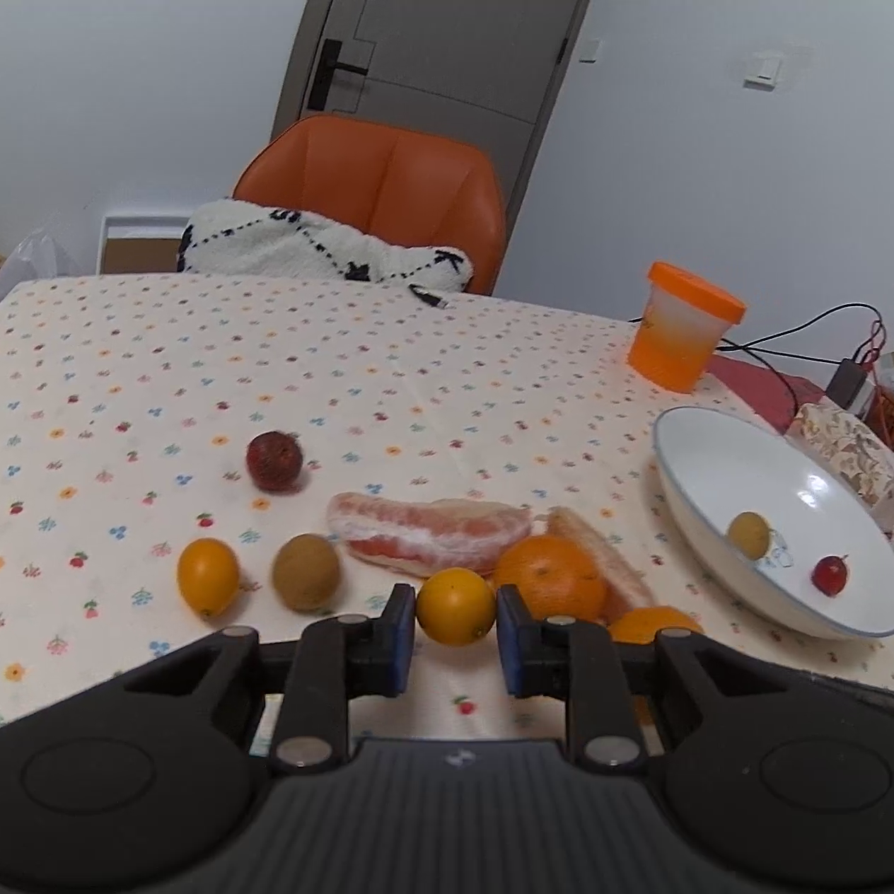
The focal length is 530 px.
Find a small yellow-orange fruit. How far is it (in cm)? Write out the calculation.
Position in the image: (454, 605)
Edges: (456, 568), (456, 646)
Apparent size = 646 − 568 = 78 px
Actual size ≈ 2.3 cm
Distance from the camera = focal length × actual size ÷ apparent size = 530 × 2.3 ÷ 78 = 15.6 cm
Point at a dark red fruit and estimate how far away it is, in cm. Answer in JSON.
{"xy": [275, 460], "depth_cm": 21.1}
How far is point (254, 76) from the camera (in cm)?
109.7
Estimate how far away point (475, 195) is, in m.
0.801
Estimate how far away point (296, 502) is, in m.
0.219
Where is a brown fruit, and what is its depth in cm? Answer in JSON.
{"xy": [307, 571], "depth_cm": 17.0}
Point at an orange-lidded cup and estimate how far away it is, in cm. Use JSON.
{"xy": [682, 329], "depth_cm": 43.9}
